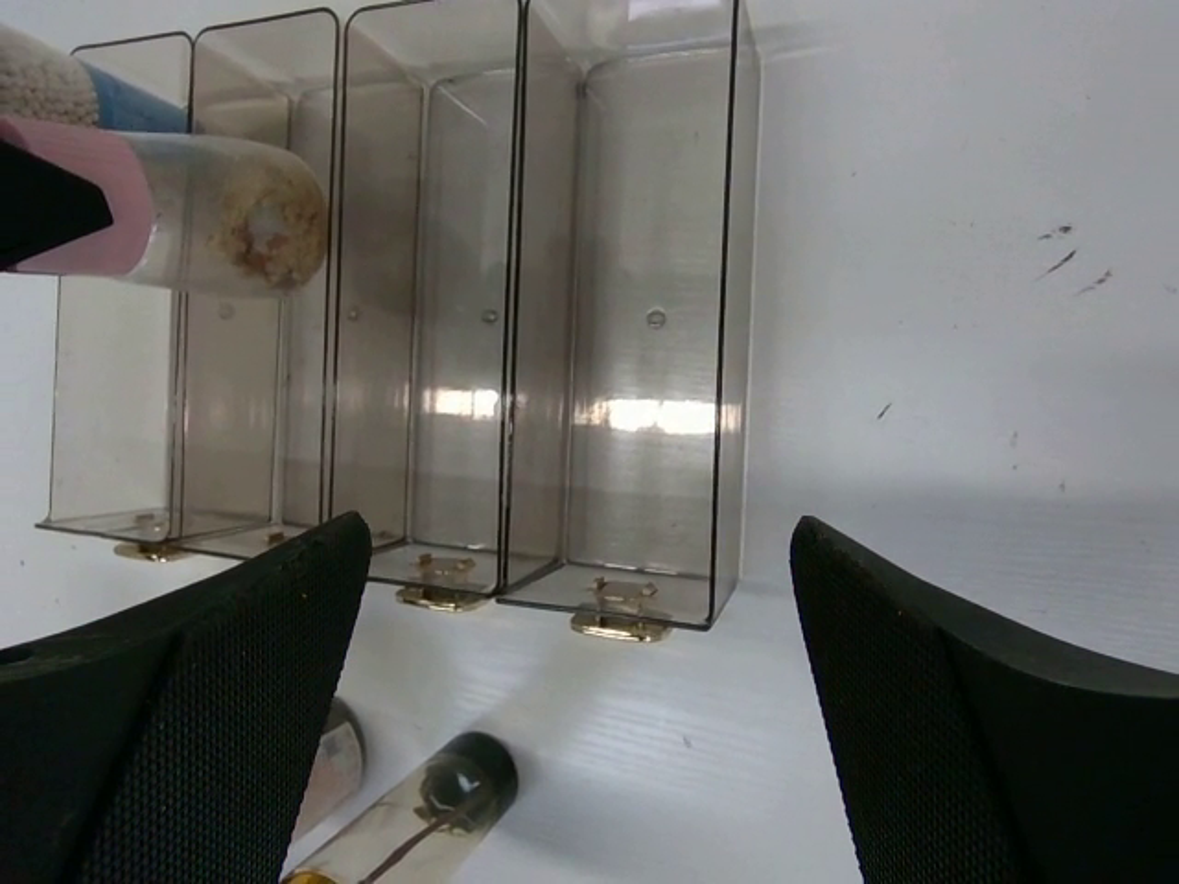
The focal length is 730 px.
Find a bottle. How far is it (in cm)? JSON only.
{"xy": [218, 216], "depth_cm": 25.7}
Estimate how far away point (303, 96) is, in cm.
36.5
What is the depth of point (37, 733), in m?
0.063
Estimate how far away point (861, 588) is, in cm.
10.6
